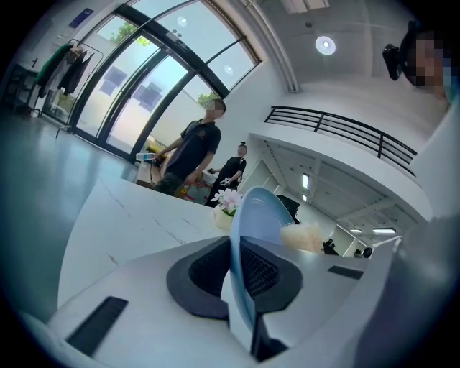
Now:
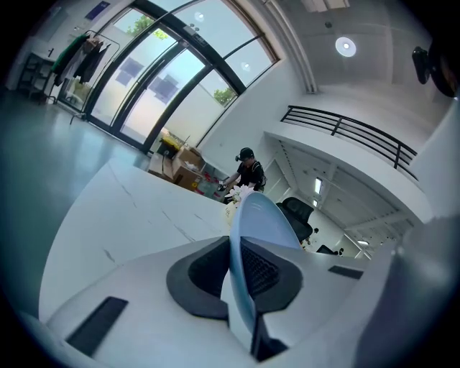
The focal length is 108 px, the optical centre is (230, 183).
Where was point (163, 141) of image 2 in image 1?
[150, 150]
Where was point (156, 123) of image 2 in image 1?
[141, 132]
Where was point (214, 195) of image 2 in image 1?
[204, 200]
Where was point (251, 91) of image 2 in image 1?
[235, 94]
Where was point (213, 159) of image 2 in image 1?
hidden
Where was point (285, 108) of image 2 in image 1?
[269, 108]
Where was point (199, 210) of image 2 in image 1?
[188, 216]
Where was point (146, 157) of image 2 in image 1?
[133, 166]
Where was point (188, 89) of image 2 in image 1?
[172, 96]
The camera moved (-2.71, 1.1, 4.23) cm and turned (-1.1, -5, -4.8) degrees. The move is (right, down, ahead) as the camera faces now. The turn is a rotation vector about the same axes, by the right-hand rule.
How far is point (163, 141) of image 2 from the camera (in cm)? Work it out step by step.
In image 1: (150, 150)
Lens distortion: too large to triangulate
Depth ≈ 181.4 cm
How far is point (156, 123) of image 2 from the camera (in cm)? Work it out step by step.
In image 1: (141, 132)
Lens distortion: too large to triangulate
Depth ≈ 180.5 cm
